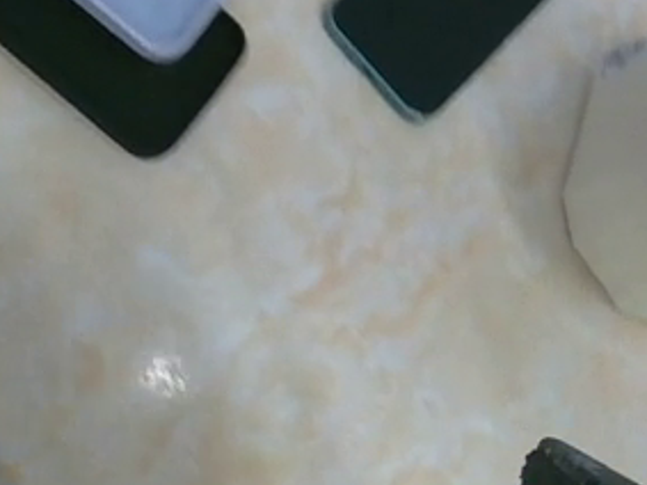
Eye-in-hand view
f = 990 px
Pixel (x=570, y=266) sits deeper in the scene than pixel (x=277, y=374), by 74 mm.
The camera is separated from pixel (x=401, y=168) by 467 mm.
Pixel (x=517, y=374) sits 471 mm from the camera.
